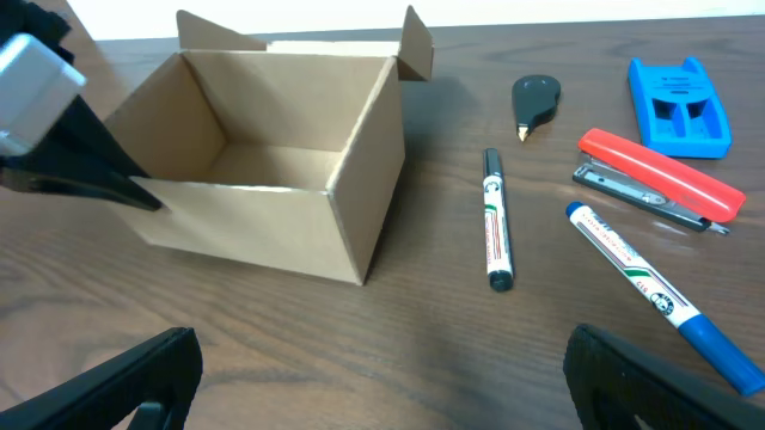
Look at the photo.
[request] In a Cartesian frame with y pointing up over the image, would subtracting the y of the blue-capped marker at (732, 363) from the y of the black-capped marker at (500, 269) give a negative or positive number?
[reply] positive
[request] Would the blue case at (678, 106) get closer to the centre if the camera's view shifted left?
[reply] no
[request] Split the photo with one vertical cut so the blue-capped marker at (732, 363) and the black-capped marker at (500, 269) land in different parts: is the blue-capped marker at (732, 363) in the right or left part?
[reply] right
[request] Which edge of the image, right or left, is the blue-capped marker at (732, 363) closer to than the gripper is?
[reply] right
